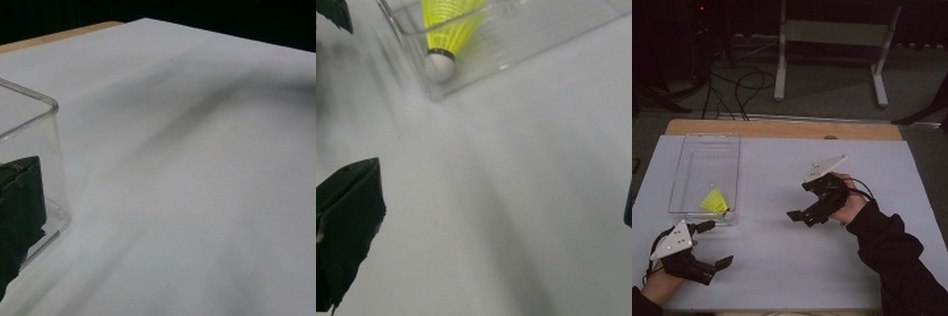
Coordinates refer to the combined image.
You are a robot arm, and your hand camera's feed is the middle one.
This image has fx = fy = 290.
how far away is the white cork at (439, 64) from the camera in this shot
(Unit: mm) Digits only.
255
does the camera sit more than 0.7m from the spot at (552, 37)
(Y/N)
N
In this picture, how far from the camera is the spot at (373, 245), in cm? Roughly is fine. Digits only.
21
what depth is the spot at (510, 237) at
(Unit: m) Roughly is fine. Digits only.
0.21
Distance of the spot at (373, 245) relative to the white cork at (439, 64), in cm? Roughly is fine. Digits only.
16
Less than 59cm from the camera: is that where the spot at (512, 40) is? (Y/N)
Y
